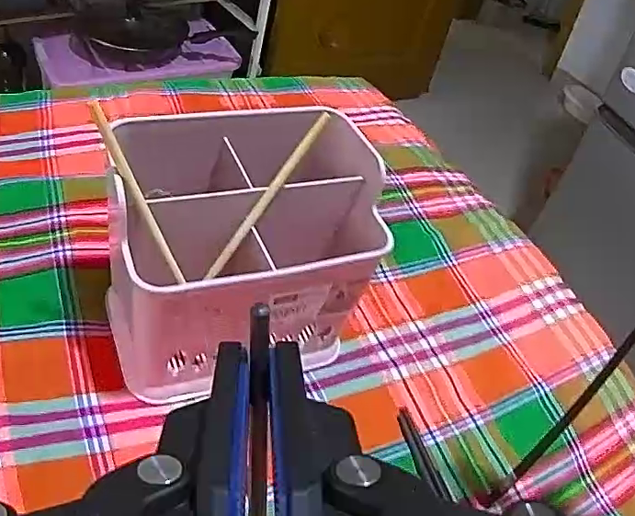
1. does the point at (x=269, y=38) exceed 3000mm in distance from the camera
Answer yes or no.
No.
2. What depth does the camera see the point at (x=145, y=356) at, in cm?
Looks like 30.4cm.
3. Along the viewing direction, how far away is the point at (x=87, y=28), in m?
Its depth is about 1.320m.
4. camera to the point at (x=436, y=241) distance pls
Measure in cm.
Close to 49.1cm.
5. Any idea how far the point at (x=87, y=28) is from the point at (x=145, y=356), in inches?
~51.7in
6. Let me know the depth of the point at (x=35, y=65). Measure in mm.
Roughly 1421mm from the viewpoint.
